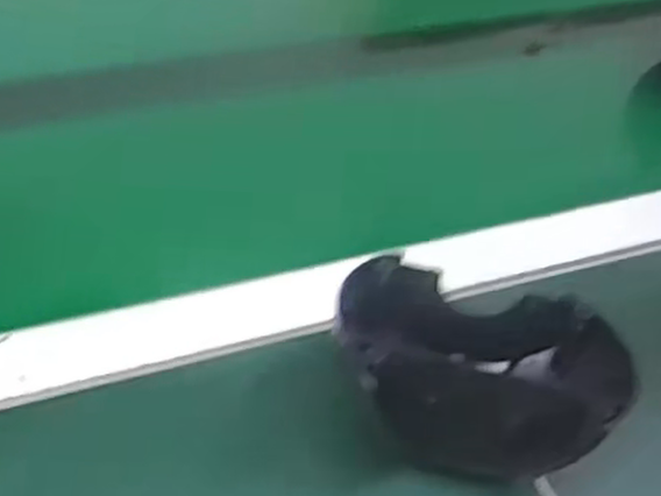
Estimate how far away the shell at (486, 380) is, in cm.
40.5
